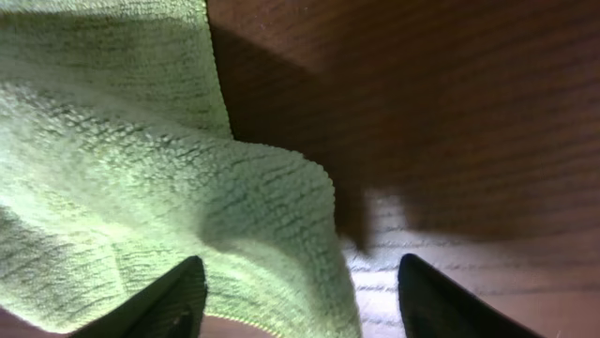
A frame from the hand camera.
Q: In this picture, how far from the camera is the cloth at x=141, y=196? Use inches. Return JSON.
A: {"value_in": 3.6}
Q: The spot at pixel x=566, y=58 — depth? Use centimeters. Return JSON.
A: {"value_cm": 8.3}
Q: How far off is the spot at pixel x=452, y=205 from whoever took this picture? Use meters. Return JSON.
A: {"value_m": 0.101}
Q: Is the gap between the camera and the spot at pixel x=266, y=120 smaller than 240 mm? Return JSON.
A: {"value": true}
